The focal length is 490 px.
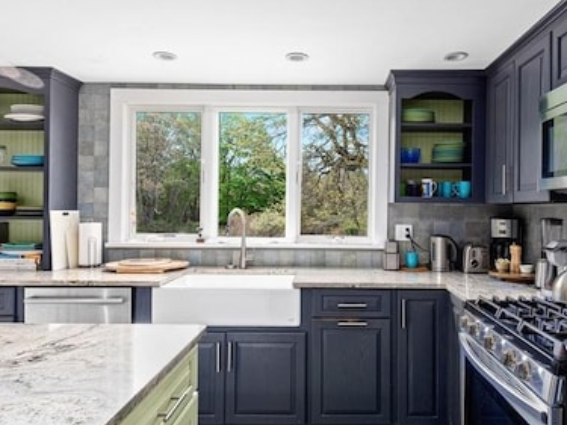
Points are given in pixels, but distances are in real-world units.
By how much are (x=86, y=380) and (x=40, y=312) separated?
78.7 inches

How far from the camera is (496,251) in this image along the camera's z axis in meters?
3.26

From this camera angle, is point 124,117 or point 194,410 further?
point 124,117

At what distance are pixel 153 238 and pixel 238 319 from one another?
1184mm

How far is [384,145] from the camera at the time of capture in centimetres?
354

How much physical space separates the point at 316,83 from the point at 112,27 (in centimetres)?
149

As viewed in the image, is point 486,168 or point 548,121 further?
point 486,168

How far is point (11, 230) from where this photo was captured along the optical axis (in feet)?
12.4

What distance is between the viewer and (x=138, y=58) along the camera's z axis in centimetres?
309

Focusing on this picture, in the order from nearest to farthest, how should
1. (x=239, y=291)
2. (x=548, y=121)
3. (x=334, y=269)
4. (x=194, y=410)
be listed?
1. (x=194, y=410)
2. (x=548, y=121)
3. (x=239, y=291)
4. (x=334, y=269)

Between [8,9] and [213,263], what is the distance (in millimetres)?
2009

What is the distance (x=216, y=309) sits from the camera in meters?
2.93

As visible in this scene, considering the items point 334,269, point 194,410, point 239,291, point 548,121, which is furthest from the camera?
point 334,269

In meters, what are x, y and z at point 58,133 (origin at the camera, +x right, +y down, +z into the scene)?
(-1.53, -0.54, 3.49)

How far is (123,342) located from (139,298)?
4.65ft

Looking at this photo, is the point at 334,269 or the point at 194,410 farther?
the point at 334,269

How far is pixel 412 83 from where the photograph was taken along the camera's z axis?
3202mm

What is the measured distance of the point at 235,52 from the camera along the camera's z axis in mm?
2879

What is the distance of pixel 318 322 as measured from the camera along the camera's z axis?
2895 mm

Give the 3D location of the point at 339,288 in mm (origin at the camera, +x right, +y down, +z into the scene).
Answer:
(337, 443, 2880)

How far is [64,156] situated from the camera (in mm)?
3581

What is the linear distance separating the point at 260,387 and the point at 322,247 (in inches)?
43.4

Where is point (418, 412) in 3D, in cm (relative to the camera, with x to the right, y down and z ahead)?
(80, 117, 285)
